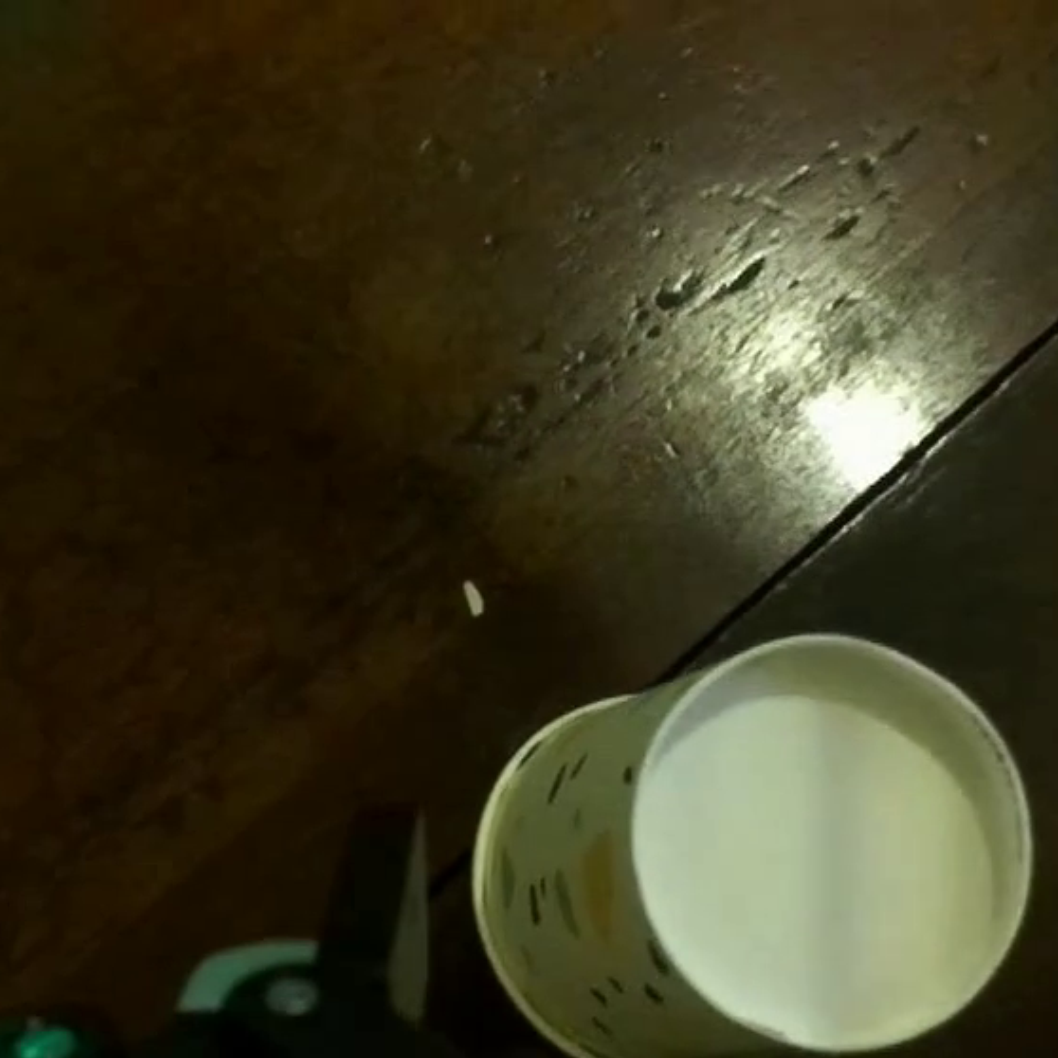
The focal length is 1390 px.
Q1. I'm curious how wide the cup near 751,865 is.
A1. around 5.5cm

